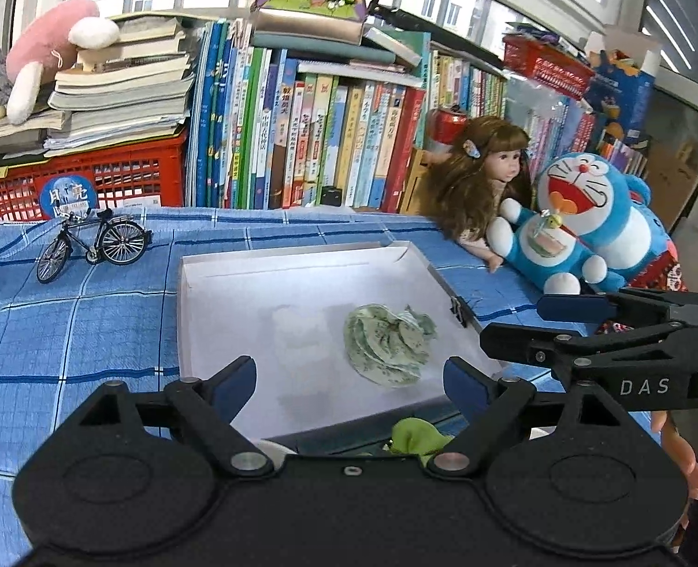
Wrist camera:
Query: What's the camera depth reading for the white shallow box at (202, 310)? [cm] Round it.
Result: 34 cm.
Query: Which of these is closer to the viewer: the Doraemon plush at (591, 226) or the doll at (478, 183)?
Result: The Doraemon plush.
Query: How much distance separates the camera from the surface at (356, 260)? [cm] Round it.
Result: 45 cm.
